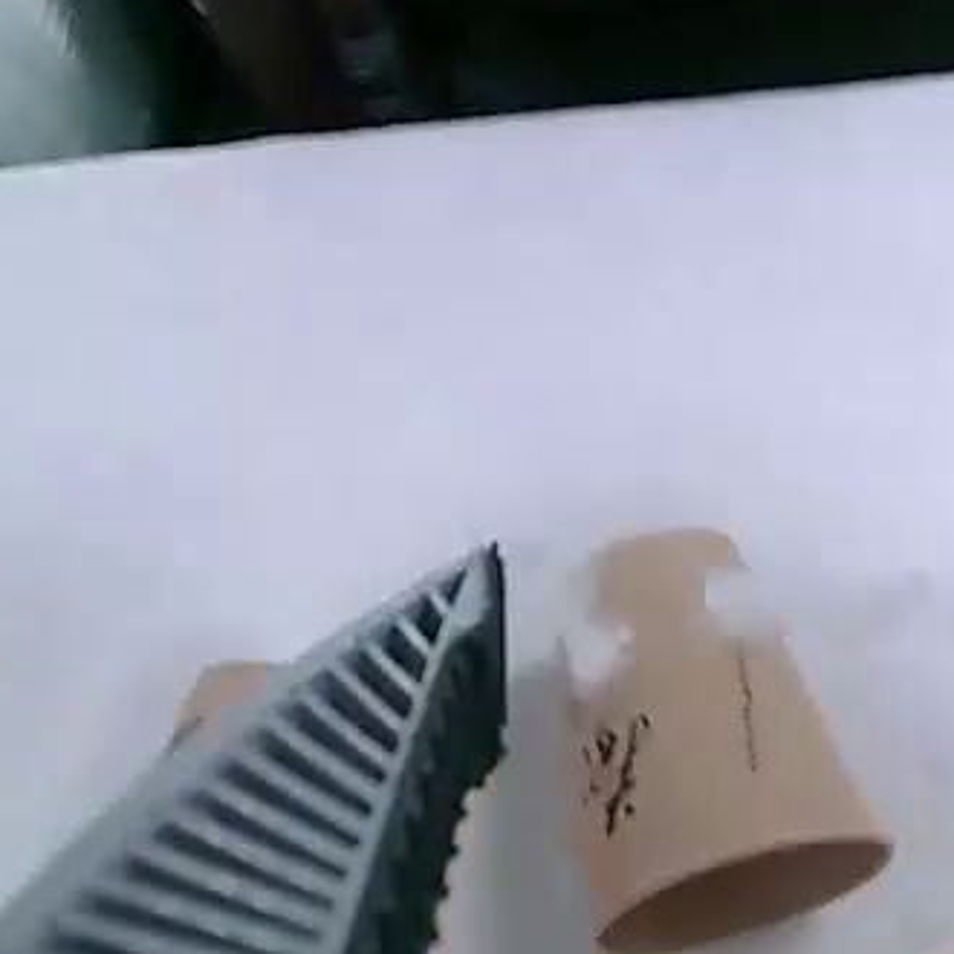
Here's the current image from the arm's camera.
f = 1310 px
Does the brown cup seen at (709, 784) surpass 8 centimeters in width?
No
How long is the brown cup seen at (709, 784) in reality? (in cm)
Around 9.5 centimeters
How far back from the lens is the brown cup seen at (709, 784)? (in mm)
Around 270 millimeters
